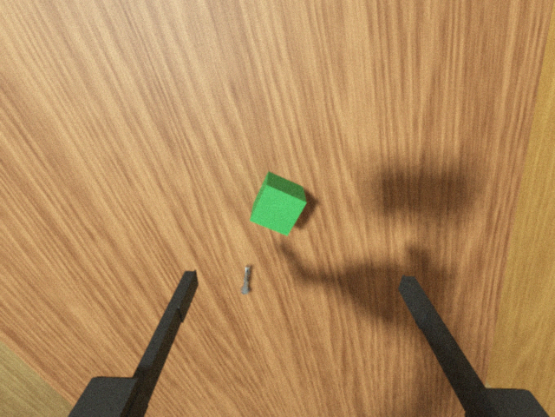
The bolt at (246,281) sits 25.2 centimetres from the camera.
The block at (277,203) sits 18.7 centimetres from the camera.
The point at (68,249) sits 24.5 centimetres from the camera.
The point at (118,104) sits 18.7 centimetres from the camera.
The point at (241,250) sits 24.4 centimetres from the camera.
